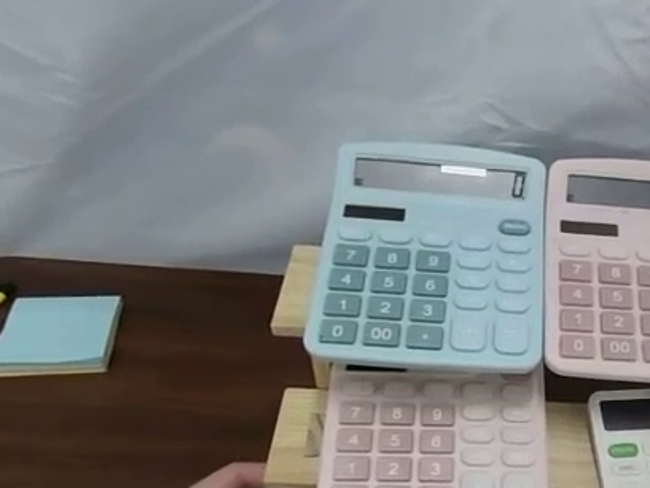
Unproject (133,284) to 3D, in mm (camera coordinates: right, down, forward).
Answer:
(-179, 46, 782)

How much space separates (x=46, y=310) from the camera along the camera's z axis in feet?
2.094

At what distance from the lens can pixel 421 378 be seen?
404 millimetres

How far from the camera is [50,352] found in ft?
1.977

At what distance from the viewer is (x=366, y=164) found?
0.436 meters

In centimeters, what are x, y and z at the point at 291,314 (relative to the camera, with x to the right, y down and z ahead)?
(-1.7, 4.0, 39.6)

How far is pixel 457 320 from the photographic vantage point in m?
0.370

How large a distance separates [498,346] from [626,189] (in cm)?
13.6

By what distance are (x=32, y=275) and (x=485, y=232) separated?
468mm

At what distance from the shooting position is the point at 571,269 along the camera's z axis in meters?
0.384

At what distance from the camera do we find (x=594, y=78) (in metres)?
0.441

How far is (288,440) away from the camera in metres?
0.409

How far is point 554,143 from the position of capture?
0.480m

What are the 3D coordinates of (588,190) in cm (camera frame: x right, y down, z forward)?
(14.9, -3.7, 41.3)
